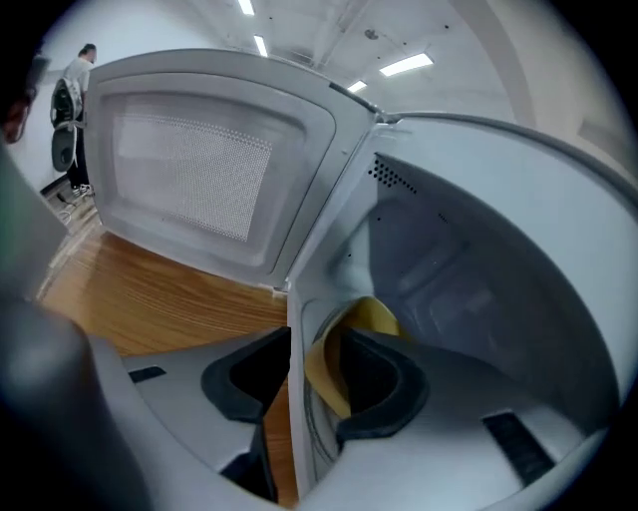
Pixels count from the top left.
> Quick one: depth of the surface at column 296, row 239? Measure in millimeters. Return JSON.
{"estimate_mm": 167}
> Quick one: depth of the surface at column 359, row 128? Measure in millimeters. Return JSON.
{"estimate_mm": 95}
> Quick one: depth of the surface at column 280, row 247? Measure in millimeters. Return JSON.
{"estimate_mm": 176}
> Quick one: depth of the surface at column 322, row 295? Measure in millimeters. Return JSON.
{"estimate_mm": 218}
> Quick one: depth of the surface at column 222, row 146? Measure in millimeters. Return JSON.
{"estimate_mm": 102}
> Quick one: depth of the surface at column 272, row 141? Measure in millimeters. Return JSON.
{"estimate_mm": 104}
